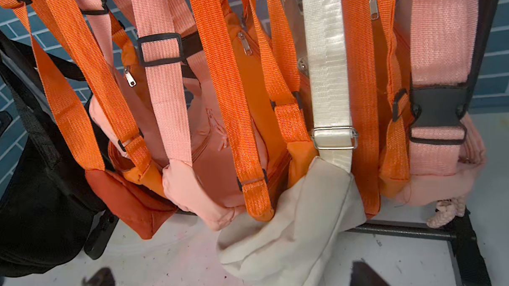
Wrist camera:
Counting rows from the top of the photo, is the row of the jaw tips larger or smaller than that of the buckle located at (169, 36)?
larger
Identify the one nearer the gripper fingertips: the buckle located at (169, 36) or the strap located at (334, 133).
the strap
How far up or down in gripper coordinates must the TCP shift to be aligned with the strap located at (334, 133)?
down 0.043 m
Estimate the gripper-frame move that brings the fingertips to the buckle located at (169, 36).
left 0.060 m, up 0.023 m and forward 0.236 m
